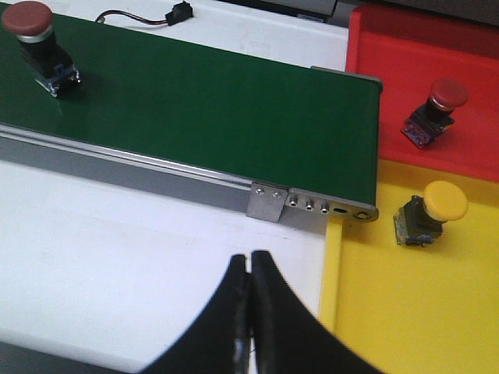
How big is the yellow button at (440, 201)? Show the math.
Actual size ~ 3.7 cm
Endpoints: (424, 201), (467, 201)
Size in pixels = 467 - 424 = 43 px
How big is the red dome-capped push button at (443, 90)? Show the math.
Actual size ~ 3.6 cm
Endpoints: (432, 85), (465, 101)
Size in pixels = sqrt((465 - 432)**2 + (101 - 85)**2) = 37 px
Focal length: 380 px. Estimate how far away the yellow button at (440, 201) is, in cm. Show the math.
Distance = focal length * actual size / size in pixels = 380 * 3.7 / 43 = 32.7 cm
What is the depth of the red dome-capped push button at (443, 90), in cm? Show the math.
Distance = focal length * actual size / size in pixels = 380 * 3.6 / 37 = 37.0 cm
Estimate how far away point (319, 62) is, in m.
0.51
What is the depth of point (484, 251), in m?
0.39
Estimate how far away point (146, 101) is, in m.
0.37
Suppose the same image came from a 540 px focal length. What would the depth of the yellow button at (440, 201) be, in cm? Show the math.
Distance = focal length * actual size / size in pixels = 540 * 3.7 / 43 = 46.5 cm
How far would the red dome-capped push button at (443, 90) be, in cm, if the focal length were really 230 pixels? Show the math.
Distance = focal length * actual size / size in pixels = 230 * 3.6 / 37 = 22.4 cm
